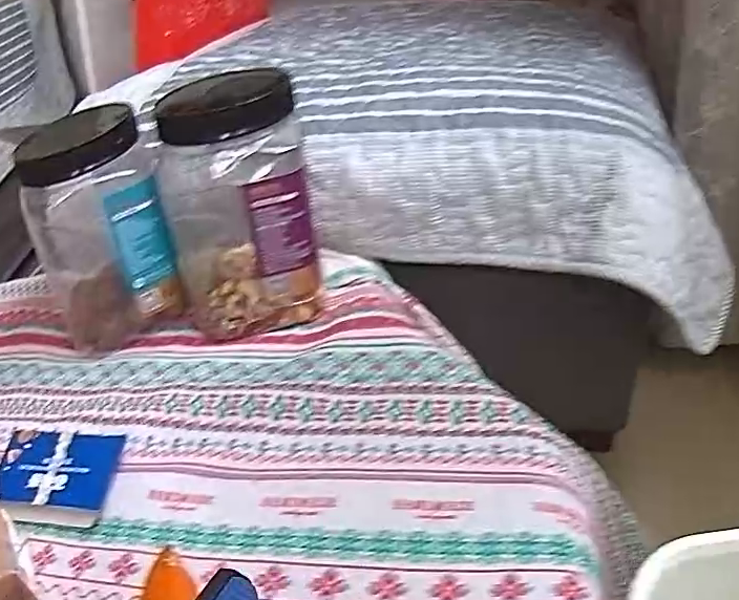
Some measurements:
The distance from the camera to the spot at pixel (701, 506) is 57 centimetres.
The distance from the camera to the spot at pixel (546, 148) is 46 centimetres.
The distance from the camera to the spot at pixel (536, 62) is 53 centimetres.
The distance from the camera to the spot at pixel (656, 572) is 26 centimetres.
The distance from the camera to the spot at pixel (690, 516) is 57 centimetres.
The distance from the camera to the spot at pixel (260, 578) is 29 centimetres.
